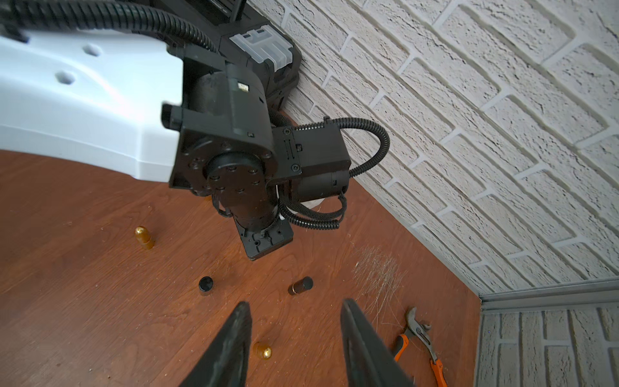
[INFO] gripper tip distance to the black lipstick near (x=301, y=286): 306 mm
